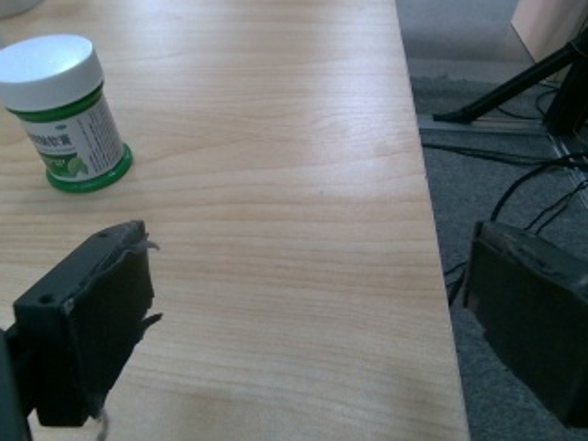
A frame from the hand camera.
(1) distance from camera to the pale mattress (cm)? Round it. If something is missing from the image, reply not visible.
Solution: not visible
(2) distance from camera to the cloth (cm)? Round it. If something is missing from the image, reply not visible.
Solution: not visible
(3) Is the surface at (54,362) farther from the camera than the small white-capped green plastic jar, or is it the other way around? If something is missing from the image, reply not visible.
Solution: It would be the small white-capped green plastic jar.
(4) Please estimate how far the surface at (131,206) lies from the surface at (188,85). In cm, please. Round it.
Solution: Best guess: 10 centimeters.
